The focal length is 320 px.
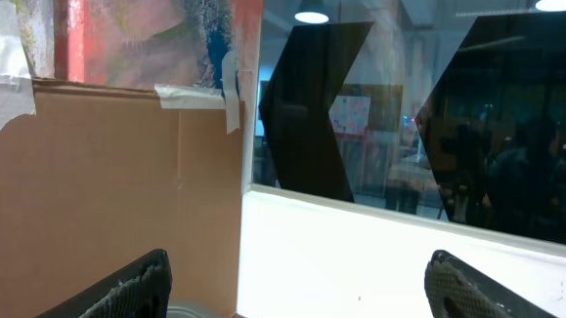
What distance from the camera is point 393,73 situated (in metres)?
0.687

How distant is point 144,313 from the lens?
86mm

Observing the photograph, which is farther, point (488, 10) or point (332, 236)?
point (332, 236)

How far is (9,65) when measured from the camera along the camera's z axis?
1.369 feet

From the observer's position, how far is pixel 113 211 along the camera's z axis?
21.92 inches

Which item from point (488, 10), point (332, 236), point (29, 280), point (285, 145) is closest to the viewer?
point (29, 280)

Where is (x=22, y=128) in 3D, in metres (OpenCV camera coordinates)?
(-0.346, -0.041, 0.433)

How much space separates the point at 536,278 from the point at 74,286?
80.6cm

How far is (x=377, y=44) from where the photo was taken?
697 mm

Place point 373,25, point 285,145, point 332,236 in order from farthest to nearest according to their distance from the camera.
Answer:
point 285,145 > point 332,236 > point 373,25

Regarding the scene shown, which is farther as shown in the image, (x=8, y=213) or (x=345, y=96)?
(x=345, y=96)

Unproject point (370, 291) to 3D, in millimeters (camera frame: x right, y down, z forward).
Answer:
(201, 305, 725)

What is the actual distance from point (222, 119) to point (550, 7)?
681 millimetres

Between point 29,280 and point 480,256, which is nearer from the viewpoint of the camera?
point 29,280

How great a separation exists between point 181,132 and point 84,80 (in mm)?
201

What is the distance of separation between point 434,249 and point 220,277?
527mm

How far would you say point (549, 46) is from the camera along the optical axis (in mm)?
542

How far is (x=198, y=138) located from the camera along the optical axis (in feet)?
2.311

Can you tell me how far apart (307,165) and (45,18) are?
580 millimetres

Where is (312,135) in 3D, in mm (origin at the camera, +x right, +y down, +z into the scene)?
(75, -61, 803)

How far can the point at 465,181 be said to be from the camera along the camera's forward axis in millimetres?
632

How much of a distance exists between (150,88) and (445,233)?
0.648 meters

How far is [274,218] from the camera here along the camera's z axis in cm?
84.1
